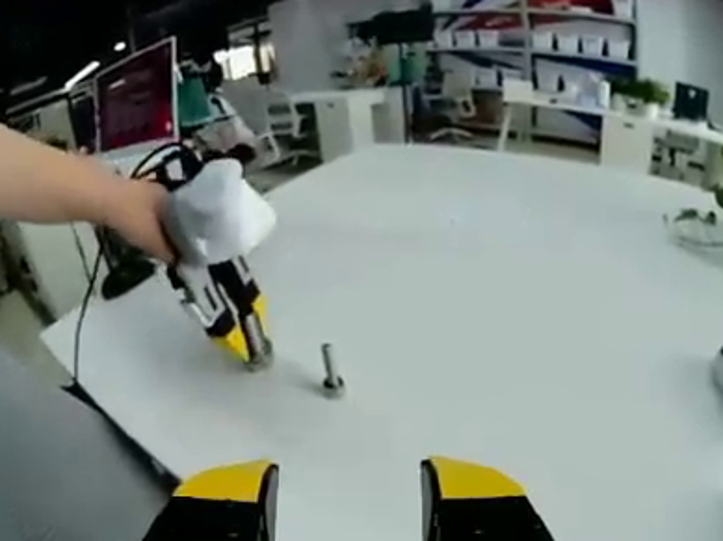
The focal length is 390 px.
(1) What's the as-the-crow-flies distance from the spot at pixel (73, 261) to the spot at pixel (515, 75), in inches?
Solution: 209.5 in.
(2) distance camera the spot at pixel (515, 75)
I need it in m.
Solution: 4.578 m.
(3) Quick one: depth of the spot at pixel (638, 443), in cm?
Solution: 25.7 cm.
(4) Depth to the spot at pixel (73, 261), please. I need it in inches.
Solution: 62.4 in.
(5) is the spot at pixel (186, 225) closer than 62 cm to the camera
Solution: Yes.
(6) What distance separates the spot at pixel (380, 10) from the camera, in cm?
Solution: 518.1 cm.
